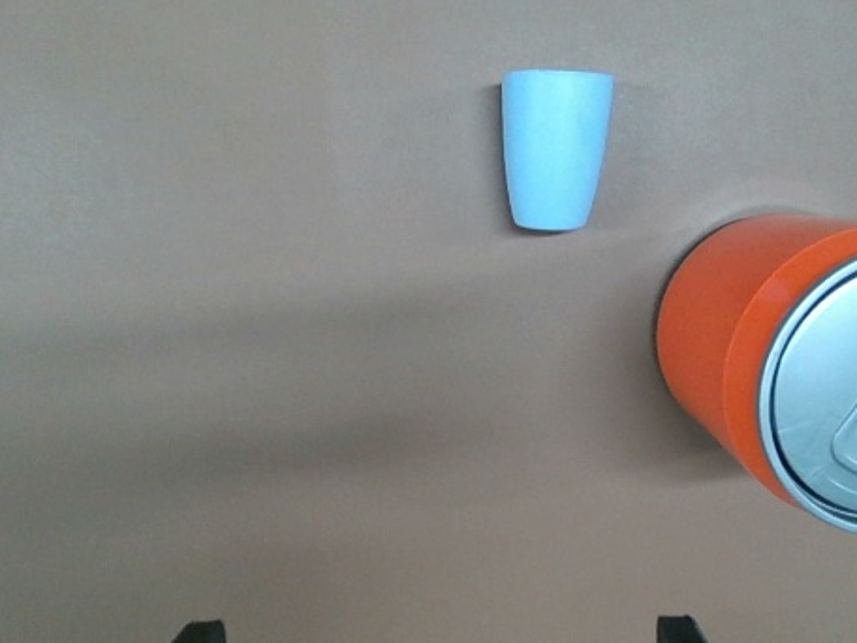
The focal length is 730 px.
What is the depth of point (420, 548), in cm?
63.3
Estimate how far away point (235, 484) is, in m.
0.62
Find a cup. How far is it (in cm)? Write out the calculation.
Pixel: (555, 108)
Endpoints: (558, 70), (558, 230)
Size in pixels = 230 − 70 = 160 px
Real size ≈ 11.1 cm
Distance = focal length × real size ÷ size in pixels = 730 × 11.1 ÷ 160 = 50.6 cm
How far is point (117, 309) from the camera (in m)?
0.58
